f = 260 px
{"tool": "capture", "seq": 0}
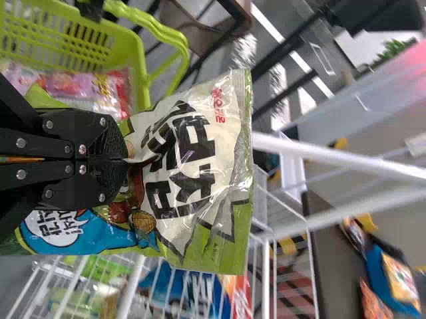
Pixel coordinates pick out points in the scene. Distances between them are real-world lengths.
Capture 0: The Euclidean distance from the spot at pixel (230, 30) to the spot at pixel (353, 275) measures 3.9 feet.
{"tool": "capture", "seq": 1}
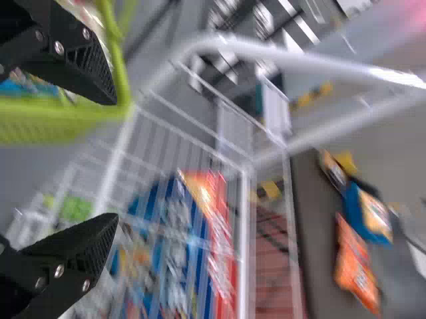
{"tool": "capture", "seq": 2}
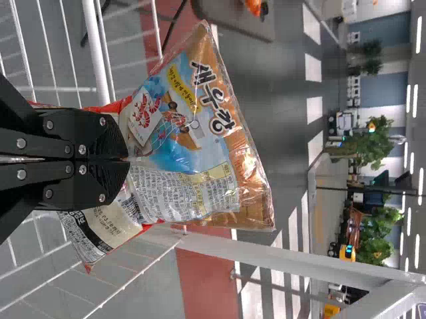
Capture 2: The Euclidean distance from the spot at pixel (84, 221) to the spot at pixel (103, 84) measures 0.6 feet.
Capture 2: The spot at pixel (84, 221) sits 0.7 feet from the camera.
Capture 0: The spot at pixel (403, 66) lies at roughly 5.8 feet from the camera.
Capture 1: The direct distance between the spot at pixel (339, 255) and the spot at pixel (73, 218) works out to 3.2 feet.
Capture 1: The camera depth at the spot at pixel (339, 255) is 3.4 feet.
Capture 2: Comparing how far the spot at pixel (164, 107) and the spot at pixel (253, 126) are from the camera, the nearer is the spot at pixel (164, 107).
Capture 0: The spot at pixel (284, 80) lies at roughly 13.2 feet from the camera.
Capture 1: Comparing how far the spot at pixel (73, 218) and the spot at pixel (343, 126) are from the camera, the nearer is the spot at pixel (343, 126).
